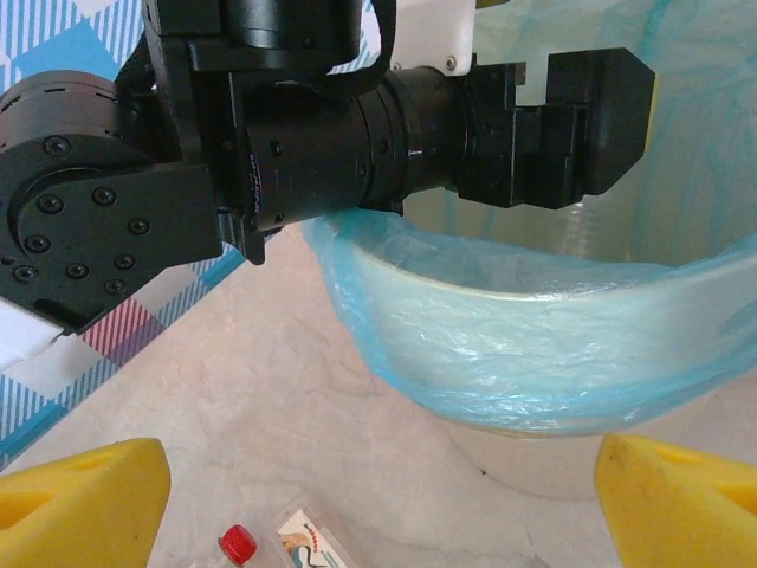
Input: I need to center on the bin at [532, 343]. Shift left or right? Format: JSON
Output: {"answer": "right"}
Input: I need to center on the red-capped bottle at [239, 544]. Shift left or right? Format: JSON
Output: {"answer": "left"}
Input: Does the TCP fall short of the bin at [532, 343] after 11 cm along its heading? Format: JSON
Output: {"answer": false}
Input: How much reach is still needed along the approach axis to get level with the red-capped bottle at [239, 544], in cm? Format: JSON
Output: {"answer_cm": 18.6}
